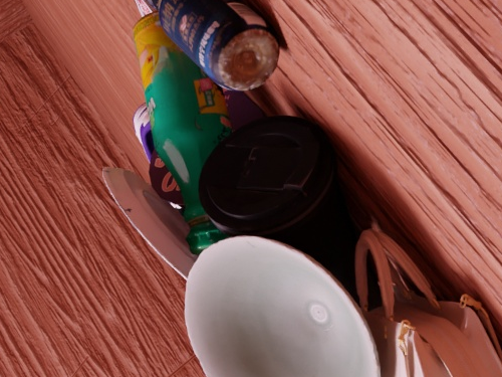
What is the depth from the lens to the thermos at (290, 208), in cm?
75.2
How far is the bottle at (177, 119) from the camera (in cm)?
78.6
